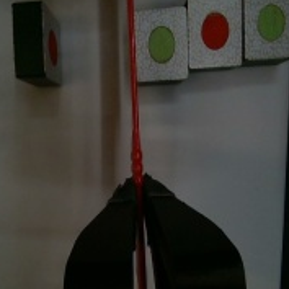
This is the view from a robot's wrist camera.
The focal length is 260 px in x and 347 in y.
Input: How much more distant than the spot at column 129, row 239 is the spot at column 54, row 170?
Output: Looks like 12.8cm.
Input: Which of the spot at column 107, row 248 or the spot at column 278, row 234 is the shorter distance from the camera?
Output: the spot at column 107, row 248
Input: Tell me the distance between the camera and the spot at column 51, row 84.
Output: The camera is 19.4cm from the spot at column 51, row 84.
Input: Tell me the distance from the viewpoint to the spot at column 270, row 211.
Output: Somewhere near 21.5cm.
Input: Checking: how far is the spot at column 129, row 239 from the spot at column 278, row 234?
Output: About 17.9cm apart.
Input: What distance separates the spot at column 245, row 84 from the camera?
Output: Maybe 21.0cm.
